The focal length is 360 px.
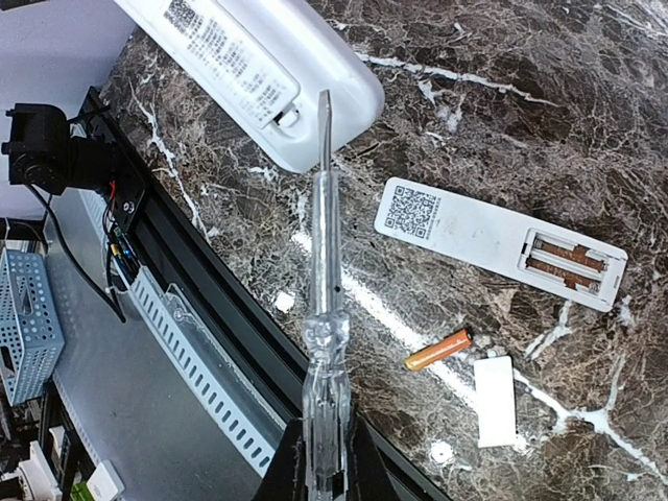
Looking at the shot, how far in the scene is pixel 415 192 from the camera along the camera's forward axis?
201 mm

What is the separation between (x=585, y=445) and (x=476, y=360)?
9.9 cm

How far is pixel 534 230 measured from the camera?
0.169 metres

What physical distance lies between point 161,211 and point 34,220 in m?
0.424

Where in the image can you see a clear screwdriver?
(326, 271)

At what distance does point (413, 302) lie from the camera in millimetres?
221

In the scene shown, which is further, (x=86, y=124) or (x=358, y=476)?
(x=86, y=124)

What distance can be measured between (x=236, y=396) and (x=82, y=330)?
12.57 inches

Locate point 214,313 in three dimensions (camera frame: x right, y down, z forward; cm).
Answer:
(-9.7, 5.6, 30.4)

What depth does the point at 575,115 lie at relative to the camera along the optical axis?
17.1cm

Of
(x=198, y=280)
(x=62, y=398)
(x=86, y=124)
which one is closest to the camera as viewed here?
(x=198, y=280)

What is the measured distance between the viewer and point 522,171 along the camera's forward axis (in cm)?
18.9

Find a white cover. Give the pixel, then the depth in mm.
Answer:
(495, 401), 190 mm

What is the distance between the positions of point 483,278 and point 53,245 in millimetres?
651

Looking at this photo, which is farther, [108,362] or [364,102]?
[108,362]

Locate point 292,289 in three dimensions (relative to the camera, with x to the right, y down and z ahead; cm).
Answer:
(-2.3, 2.9, 26.4)

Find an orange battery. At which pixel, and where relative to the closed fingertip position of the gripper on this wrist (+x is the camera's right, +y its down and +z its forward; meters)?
(438, 350), offset (0.069, 0.008, 0.110)

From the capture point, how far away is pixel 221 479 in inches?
11.78

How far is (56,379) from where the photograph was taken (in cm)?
51.5

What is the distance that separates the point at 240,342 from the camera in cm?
28.9
